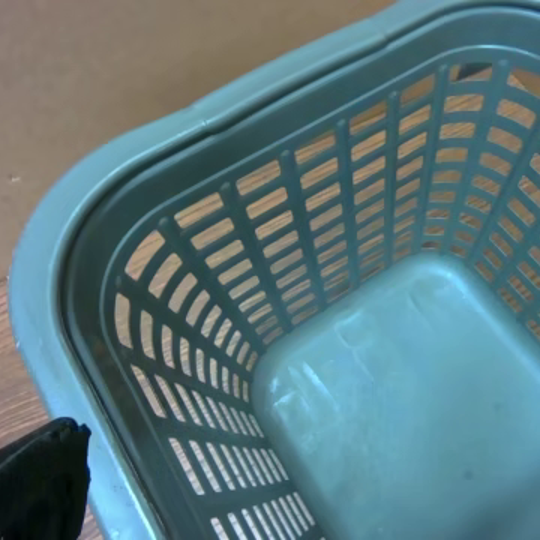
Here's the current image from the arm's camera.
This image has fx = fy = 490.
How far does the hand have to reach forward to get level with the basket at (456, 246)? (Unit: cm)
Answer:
About 34.1 centimeters.
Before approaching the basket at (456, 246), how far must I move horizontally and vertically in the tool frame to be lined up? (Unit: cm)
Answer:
To line the gripper up with the basket at (456, 246) in its own frame, it should move 10.1 centimeters to the right and 9.6 centimeters down.
